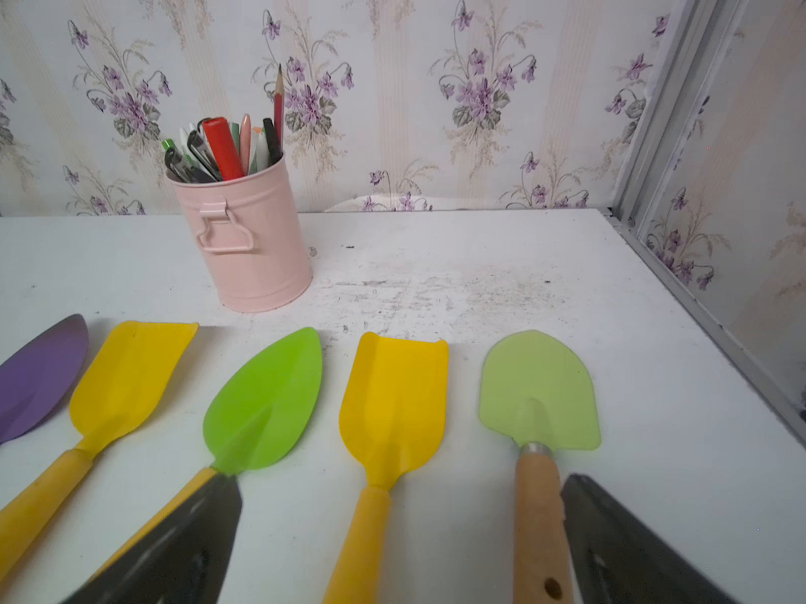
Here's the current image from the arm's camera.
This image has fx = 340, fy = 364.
Are the gripper and the yellow scoop shovel at pixel (392, 398) aligned to within 2.9 centimeters? Reply YES or NO.
Answer:
NO
Determine how far the end effector tips are from the wooden-handled pale green shovel at pixel (539, 391). Measure in centimeters.
Answer:
18.3 centimeters
Along the approach direction, how far is the yellow scoop shovel at pixel (392, 398) past the fingertips, in centimeters?
Answer:
11.5 centimeters
